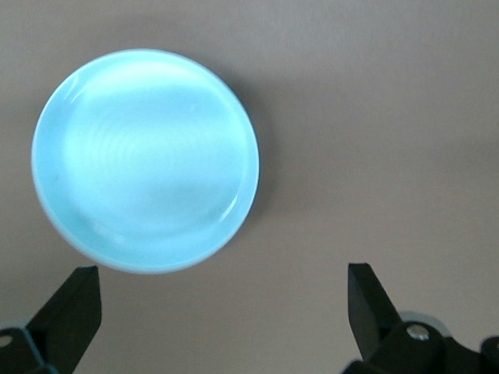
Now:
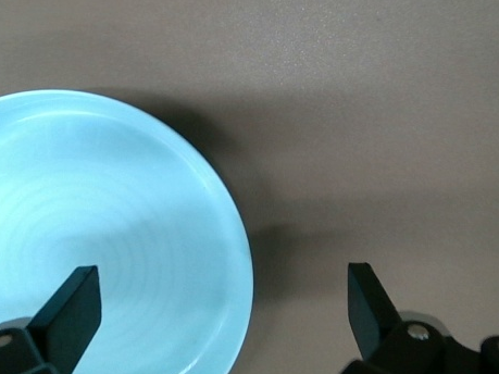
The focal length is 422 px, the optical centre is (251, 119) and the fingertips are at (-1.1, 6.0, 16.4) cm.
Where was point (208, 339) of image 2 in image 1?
[222, 213]
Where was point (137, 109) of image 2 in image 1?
[203, 70]
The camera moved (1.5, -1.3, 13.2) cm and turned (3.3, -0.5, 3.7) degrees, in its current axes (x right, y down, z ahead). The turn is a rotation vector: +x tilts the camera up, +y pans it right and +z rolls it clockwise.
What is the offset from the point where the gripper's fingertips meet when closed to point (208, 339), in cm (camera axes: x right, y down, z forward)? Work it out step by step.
Match in image 1: (222, 213)
Lens distortion: small
With the camera's turn undone = (222, 213) rotated by (-3.3, 0.5, -3.7) degrees = (232, 240)
Shift in y = 240 − 339 = -99 px
Pixels from centre = 240 − 119 = 121 px
Depth = (focal length × move down − pixels from centre × move ahead) / shift = (422 × (-1.3) − 121 × 13.2) / (-99) = (-548.6 − 1597.2) / (-99) = -2145.8 / (-99) = 21.7 cm
Right of the camera = (x − centre x) × depth / focal length = (208 − 251) × 21.7 / 422 = -2.2 cm
Down from the camera = (y − centre y) × depth / focal length = (339 − 119) × 21.7 / 422 = 11.3 cm
From the fingertips = (right, down, depth) − fingertips = (-2.2, 11.3, 21.7) − (-1.1, 6.0, 16.4) = (-1.1, 5.3, 5.3) cm
Would the fingertips close on that exact spot? no
